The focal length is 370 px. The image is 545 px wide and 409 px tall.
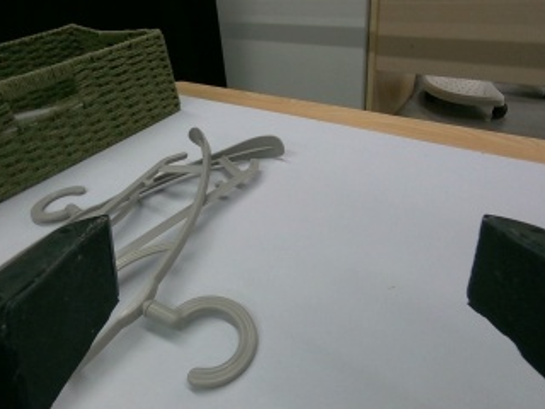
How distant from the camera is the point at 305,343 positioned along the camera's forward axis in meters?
0.239

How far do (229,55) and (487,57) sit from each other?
1.080 metres

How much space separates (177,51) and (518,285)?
1.644 metres

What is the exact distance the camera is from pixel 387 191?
359 mm

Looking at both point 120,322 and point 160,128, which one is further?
point 160,128

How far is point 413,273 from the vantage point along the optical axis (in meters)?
0.277

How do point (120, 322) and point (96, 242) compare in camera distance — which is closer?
point (96, 242)

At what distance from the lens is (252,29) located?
1633mm

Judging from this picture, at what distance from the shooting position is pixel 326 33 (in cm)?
147.5

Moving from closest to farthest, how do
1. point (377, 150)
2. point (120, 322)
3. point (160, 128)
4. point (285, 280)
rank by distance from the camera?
point (120, 322)
point (285, 280)
point (377, 150)
point (160, 128)

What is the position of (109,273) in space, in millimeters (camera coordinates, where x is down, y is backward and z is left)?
(16, -86, 39)

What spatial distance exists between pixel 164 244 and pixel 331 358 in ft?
0.535

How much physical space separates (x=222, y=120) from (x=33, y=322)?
494 mm

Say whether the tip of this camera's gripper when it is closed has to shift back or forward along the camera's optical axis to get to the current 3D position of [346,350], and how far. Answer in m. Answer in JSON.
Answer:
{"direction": "forward", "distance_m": 0.120}

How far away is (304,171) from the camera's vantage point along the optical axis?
1.320 feet

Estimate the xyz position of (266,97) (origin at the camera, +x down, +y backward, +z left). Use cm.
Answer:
(-17.2, -59.7, 1.0)

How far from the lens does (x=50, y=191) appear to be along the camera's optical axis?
423 mm

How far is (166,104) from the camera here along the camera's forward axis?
21.86 inches

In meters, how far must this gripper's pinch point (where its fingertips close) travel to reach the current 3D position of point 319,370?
0.147

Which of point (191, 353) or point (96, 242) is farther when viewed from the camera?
point (191, 353)

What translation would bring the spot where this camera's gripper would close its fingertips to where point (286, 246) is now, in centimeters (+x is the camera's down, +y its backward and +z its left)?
(2.9, -19.9, -0.7)

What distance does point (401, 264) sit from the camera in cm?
28.4

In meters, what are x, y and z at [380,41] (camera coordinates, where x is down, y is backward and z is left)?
(-0.616, -1.411, -0.408)

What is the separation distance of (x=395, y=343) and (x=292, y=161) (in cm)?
23.9

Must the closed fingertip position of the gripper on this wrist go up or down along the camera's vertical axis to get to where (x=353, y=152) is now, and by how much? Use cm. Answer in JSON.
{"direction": "up", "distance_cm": 6.5}

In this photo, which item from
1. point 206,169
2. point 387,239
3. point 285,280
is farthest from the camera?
point 206,169

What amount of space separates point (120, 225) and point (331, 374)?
242mm
